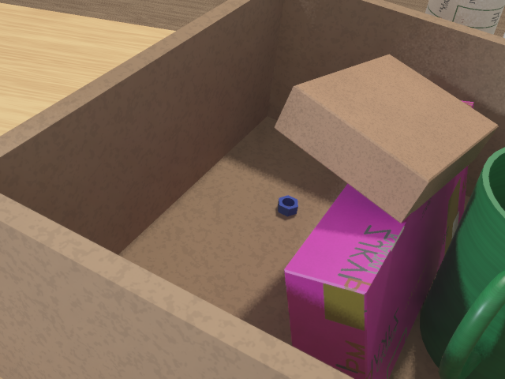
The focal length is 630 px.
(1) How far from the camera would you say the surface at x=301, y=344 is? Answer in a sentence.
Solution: The image puts the surface at x=301, y=344 at a depth of 29.4 centimeters.
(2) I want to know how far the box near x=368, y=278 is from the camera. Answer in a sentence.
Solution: The range from the camera to the box near x=368, y=278 is 26.2 centimeters.
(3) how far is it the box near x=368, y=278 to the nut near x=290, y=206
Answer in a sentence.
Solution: The straight-line distance between the box near x=368, y=278 and the nut near x=290, y=206 is 16.2 centimeters.
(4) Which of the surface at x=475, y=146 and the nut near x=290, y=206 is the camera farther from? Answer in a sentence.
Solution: Of the surface at x=475, y=146 and the nut near x=290, y=206, the one sitting further away is the nut near x=290, y=206.
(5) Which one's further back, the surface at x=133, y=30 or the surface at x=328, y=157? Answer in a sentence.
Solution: Of the surface at x=133, y=30 and the surface at x=328, y=157, the one with the larger depth is the surface at x=133, y=30.
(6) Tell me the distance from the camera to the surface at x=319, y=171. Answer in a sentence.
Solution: The camera is separated from the surface at x=319, y=171 by 46.5 centimeters.
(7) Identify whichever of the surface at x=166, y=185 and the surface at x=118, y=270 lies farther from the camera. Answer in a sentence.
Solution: Of the surface at x=166, y=185 and the surface at x=118, y=270, the one sitting further away is the surface at x=166, y=185.
